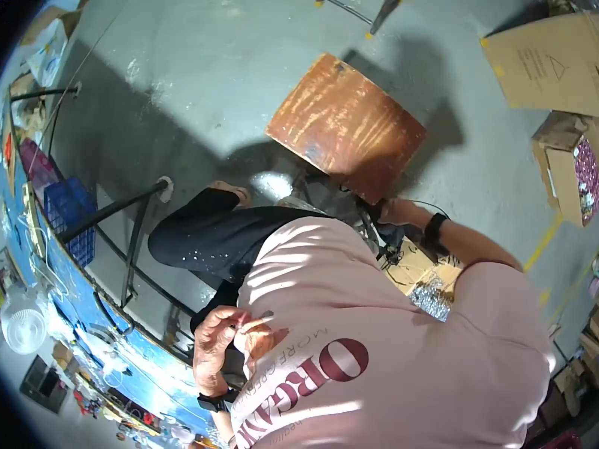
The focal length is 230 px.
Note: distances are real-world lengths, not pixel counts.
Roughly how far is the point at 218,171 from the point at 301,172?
353mm

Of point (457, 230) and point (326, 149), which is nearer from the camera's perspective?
point (457, 230)

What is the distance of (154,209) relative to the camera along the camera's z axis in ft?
3.159

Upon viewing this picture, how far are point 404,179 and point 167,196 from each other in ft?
3.517

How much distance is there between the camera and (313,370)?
6.49 inches

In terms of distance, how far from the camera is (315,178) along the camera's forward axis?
0.907 metres

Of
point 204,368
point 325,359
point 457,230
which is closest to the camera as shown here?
point 325,359

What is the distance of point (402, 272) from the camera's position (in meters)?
0.802

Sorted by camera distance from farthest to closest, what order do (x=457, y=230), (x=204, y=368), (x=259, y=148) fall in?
(x=259, y=148), (x=457, y=230), (x=204, y=368)

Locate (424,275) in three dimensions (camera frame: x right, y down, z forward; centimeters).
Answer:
(44.5, 18.7, 72.9)

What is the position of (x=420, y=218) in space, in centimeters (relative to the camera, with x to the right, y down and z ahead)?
(24.3, -1.2, 41.9)

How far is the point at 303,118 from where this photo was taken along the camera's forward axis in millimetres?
455

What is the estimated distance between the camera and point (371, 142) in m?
0.454

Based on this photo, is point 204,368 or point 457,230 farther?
point 457,230

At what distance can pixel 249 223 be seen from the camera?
39.7 centimetres

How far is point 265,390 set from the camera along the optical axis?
179mm

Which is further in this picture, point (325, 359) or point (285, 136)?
point (285, 136)

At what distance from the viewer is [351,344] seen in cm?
17.0

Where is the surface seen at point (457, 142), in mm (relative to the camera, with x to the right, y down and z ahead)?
(672, -359, 776)

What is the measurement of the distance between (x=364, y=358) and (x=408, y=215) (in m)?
0.359

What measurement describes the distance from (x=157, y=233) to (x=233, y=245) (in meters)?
0.251

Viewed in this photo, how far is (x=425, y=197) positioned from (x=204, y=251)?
2.930 ft

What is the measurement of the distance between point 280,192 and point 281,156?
0.147 m
